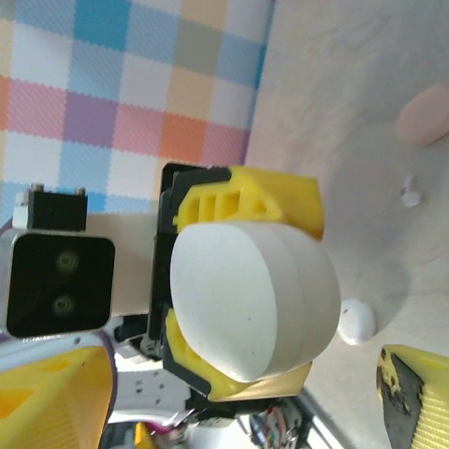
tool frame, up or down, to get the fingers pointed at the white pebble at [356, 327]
Down.
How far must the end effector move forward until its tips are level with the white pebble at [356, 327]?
Roughly 9.1 in.
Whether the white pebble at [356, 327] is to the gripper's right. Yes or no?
Yes.
